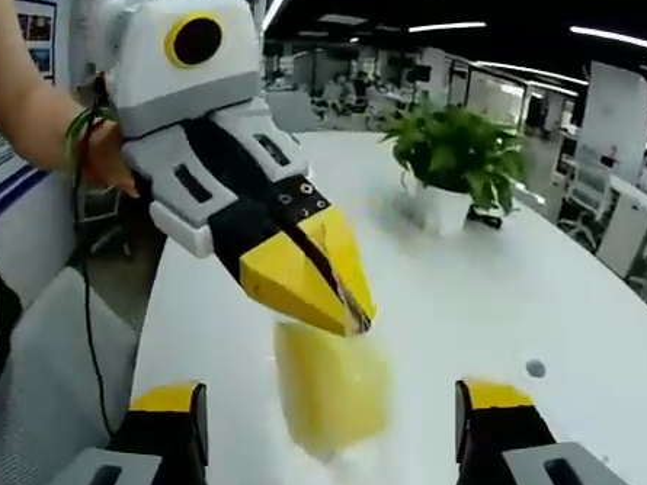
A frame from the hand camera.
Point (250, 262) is 29.2cm above the tabletop.
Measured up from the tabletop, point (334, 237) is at 29.4cm.
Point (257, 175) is 31.1cm above the tabletop.
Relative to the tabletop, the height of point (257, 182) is 30.9cm.
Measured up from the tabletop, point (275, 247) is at 29.4cm.
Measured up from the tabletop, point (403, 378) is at 0.0cm.
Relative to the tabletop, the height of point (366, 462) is 0.0cm.
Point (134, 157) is 32.3cm above the tabletop.
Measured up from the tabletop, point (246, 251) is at 29.4cm.
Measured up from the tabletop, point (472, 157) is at 22.2cm.
